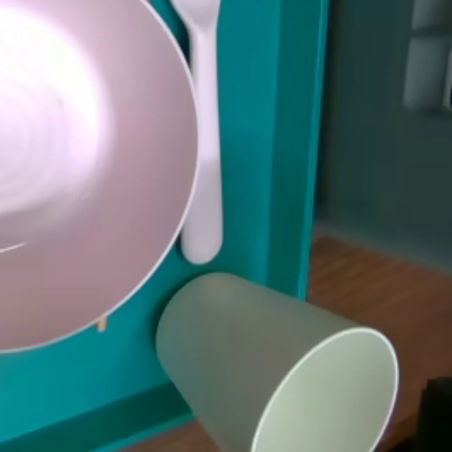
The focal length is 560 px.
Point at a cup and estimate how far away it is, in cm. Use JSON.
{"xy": [283, 372], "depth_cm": 18.7}
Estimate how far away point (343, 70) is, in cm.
25.0
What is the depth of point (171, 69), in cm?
17.8
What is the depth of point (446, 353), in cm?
41.2
